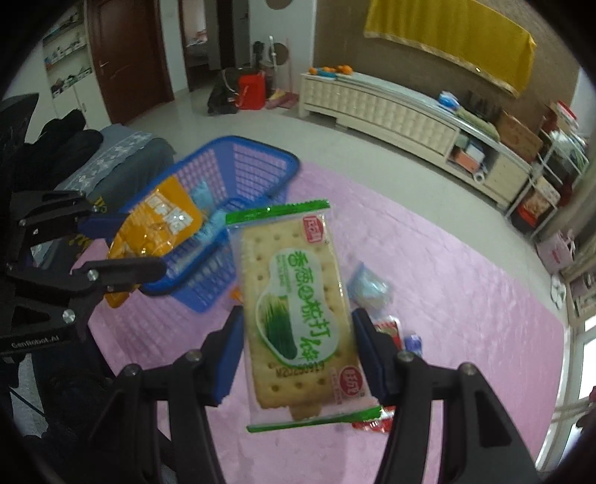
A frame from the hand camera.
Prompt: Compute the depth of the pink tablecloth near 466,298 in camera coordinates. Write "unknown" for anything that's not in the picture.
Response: 32.0 centimeters

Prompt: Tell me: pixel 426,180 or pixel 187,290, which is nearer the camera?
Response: Pixel 187,290

